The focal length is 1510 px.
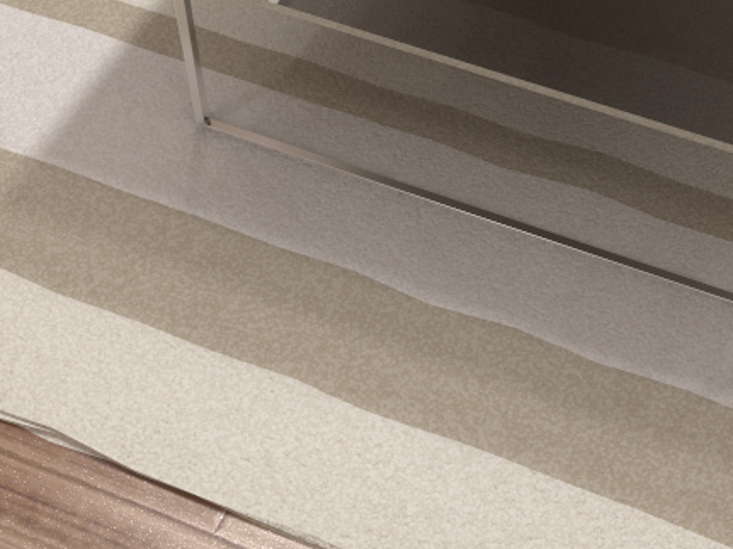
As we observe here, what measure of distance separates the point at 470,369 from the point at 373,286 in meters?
0.18

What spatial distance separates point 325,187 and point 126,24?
44 cm

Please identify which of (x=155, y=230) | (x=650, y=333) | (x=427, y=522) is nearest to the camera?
(x=427, y=522)

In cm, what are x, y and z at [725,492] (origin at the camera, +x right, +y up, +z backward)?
(41, -25, -172)

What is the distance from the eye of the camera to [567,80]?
177 centimetres

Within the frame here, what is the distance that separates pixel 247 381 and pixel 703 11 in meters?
0.72

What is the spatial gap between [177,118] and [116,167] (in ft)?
0.39

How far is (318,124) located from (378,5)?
11.1 inches

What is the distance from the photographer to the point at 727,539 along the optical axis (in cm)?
168

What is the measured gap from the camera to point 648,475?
173 centimetres

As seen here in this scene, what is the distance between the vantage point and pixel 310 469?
69.3 inches

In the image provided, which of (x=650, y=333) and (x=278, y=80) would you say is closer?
(x=650, y=333)

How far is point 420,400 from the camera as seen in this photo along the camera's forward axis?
1.81 metres

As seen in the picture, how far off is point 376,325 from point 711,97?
0.49 meters

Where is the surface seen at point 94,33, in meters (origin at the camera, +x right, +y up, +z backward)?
(-0.39, 0.35, -2.22)

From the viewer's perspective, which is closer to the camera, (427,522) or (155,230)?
(427,522)

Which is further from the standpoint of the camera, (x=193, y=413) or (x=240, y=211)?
(x=240, y=211)

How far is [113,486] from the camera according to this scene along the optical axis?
1764 mm

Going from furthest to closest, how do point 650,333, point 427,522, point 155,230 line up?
point 155,230
point 650,333
point 427,522

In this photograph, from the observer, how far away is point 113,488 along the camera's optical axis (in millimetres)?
1762

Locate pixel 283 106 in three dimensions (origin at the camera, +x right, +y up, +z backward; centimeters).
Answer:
(-12, 24, -212)

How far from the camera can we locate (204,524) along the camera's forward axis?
5.68 ft

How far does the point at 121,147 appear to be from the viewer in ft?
6.82
